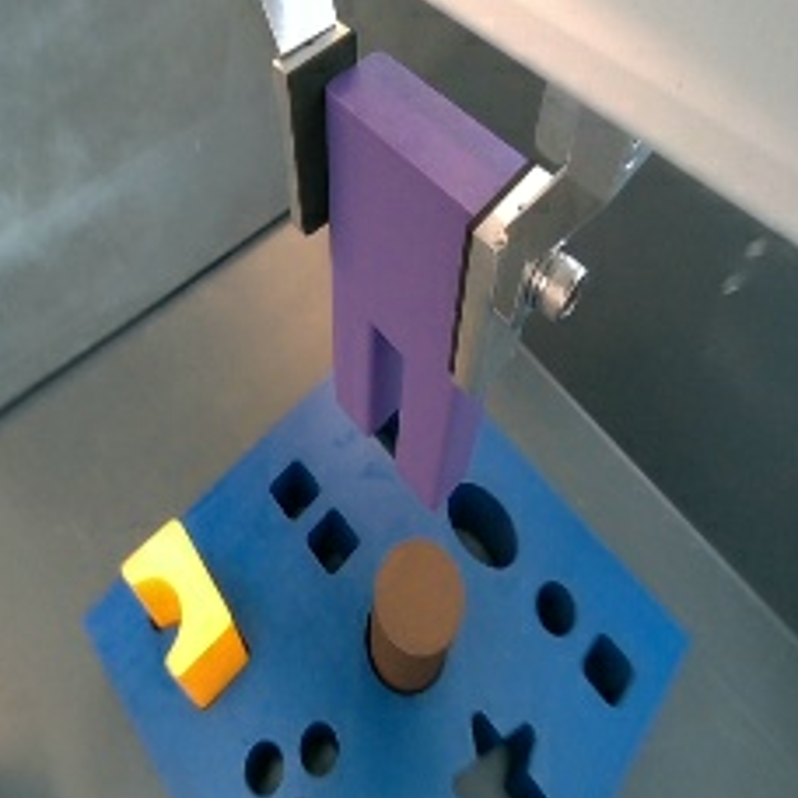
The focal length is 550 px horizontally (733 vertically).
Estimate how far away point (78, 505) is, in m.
0.360
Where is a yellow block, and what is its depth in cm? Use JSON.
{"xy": [169, 575], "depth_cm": 24.3}
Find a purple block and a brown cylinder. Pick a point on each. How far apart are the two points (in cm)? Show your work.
Purple block: at (411, 173), depth ≈ 12.5 cm
Brown cylinder: at (421, 596), depth ≈ 24.3 cm
Gap across the image ≈ 10.9 cm
Depth gap = 24.3 - 12.5 = 11.8 cm
Distance = √(gap across the image² + depth gap²) = √(10.9² + 11.8²) = 16.1 cm
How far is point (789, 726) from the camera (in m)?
0.320
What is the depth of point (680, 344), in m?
0.344
